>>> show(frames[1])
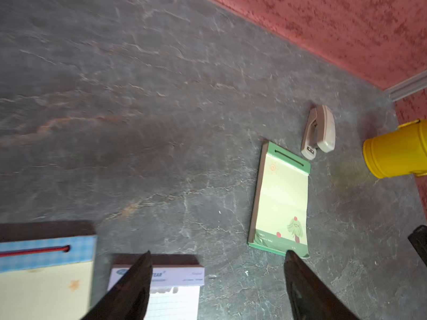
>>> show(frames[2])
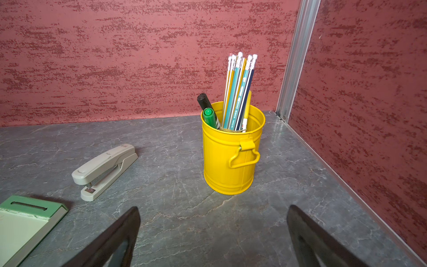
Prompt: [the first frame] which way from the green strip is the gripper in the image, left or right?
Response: Left

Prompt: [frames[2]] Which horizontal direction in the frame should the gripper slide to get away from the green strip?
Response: Right

